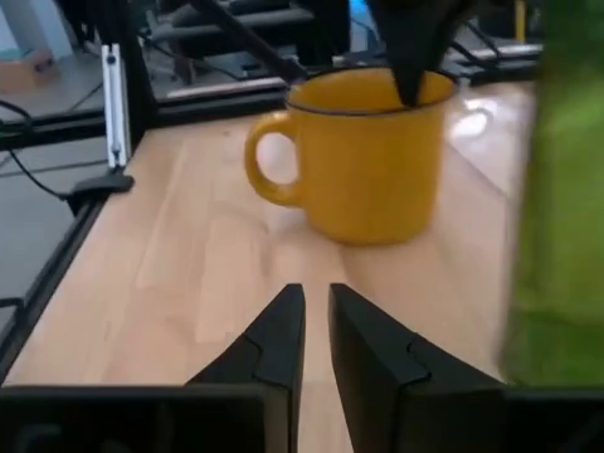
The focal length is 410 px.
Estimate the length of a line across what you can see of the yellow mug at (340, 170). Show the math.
True size: about 12.4 cm
Edges: (328, 235), (360, 69)
Size in the image = sqrt((360 - 328)^2 + (235 - 69)^2) = 169 px
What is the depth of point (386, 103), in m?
0.299
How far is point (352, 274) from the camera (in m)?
0.256
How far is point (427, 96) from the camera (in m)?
0.273
